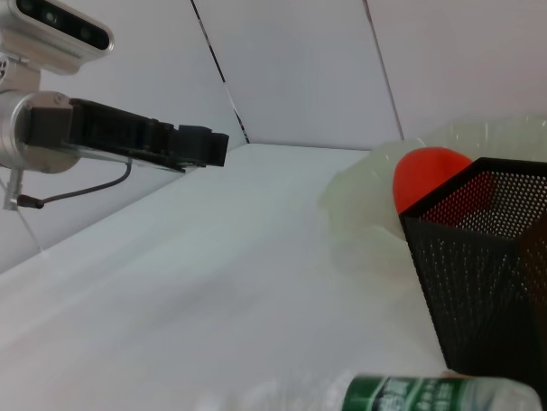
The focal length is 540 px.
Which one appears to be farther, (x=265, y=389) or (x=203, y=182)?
(x=203, y=182)

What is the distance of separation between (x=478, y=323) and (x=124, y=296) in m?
0.413

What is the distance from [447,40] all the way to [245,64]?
0.400 m

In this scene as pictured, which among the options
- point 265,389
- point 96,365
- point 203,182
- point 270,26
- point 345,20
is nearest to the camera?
point 265,389

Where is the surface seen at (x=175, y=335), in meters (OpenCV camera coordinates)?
(-0.087, 0.116, 0.487)

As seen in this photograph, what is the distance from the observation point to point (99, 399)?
43.9cm

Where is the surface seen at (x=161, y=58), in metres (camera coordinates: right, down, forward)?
(-0.185, -0.242, 0.907)

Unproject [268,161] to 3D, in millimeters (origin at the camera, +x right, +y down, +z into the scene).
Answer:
(-8, -71, 874)

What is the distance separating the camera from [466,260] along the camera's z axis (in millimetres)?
273

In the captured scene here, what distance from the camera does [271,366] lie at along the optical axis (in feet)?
1.315

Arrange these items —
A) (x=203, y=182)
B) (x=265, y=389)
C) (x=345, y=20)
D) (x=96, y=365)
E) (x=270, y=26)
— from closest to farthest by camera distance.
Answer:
(x=265, y=389) → (x=96, y=365) → (x=345, y=20) → (x=270, y=26) → (x=203, y=182)

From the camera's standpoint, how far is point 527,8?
473 millimetres

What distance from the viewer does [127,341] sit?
0.508 m

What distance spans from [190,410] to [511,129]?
378mm

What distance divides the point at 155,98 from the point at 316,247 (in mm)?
494

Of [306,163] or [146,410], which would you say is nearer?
[146,410]

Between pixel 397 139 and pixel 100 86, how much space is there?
0.475 metres

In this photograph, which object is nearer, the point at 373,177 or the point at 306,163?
the point at 373,177

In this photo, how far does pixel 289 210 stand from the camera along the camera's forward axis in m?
0.660

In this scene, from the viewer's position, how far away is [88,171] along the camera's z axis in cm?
88.4

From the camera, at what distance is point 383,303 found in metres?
0.421

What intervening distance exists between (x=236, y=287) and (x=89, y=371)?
0.490ft

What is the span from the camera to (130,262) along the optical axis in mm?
683
